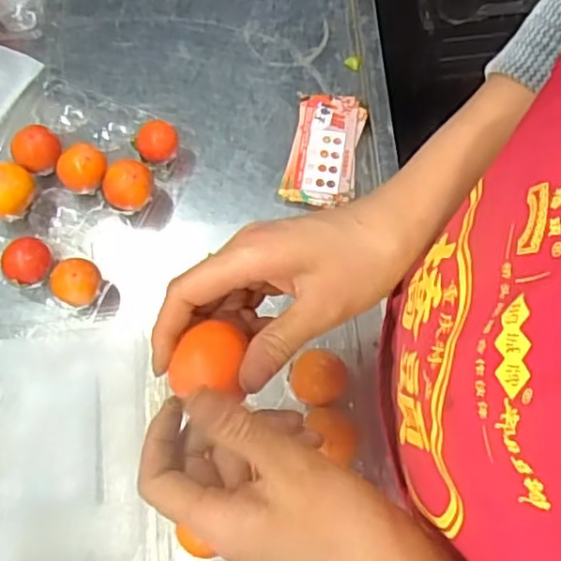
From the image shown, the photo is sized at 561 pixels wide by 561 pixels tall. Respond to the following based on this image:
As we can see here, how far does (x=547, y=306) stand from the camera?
22.1 centimetres

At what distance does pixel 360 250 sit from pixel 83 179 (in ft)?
1.036

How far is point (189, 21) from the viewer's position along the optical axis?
64.0cm

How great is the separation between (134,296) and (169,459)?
0.275 meters

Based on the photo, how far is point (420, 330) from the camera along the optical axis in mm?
315

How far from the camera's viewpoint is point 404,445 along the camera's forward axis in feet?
1.112

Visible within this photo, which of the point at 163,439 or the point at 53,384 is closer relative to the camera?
the point at 163,439

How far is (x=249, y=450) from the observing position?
30.9cm

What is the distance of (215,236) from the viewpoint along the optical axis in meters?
0.592

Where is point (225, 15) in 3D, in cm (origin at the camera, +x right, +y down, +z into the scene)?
(-5.5, -26.7, 64.1)

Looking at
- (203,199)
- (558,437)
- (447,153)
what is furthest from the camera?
(203,199)

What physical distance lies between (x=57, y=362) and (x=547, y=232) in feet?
1.422

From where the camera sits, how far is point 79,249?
584 millimetres

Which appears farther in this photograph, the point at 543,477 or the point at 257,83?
the point at 257,83

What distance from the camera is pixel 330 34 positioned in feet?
2.072

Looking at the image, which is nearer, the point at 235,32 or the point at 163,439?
the point at 163,439

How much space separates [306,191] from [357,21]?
0.190m

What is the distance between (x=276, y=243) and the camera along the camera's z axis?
0.336 m

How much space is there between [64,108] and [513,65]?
0.427 metres

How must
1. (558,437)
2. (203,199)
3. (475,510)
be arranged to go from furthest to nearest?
(203,199)
(475,510)
(558,437)

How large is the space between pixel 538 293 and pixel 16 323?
461mm

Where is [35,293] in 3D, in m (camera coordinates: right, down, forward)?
(-0.207, 0.010, 0.553)

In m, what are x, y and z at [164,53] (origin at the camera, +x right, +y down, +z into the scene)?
(-0.114, -0.224, 0.630)
